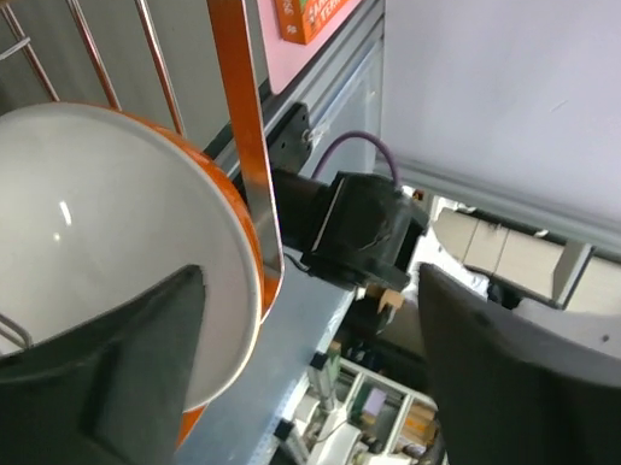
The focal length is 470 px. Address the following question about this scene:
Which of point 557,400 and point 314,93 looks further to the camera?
point 314,93

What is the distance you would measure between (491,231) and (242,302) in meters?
4.995

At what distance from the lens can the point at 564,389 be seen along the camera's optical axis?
6.0 centimetres

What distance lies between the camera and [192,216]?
0.479ft

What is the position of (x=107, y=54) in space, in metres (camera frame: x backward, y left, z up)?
(-0.233, 0.103, 0.090)

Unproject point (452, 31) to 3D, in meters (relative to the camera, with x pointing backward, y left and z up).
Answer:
(-0.547, -0.168, 0.237)

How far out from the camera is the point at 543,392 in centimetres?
6.6

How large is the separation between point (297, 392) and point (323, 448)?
0.718 ft

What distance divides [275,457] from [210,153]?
64.2 centimetres

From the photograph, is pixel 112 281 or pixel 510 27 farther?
pixel 510 27

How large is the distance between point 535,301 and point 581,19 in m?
0.308

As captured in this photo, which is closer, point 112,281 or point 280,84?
point 112,281

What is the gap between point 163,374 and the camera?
10.7 cm

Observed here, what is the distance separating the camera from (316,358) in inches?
31.91

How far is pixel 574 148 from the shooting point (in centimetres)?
59.3

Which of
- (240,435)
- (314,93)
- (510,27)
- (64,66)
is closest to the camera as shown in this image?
(64,66)

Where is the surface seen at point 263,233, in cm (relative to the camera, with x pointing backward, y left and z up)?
(-21.9, 2.2, 0.0)

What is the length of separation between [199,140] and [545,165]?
0.500m

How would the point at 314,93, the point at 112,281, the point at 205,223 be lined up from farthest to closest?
the point at 314,93 → the point at 112,281 → the point at 205,223

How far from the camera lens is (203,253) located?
152 mm

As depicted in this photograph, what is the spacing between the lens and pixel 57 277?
6.76 inches

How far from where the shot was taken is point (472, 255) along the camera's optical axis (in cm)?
471.0

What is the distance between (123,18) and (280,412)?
651mm
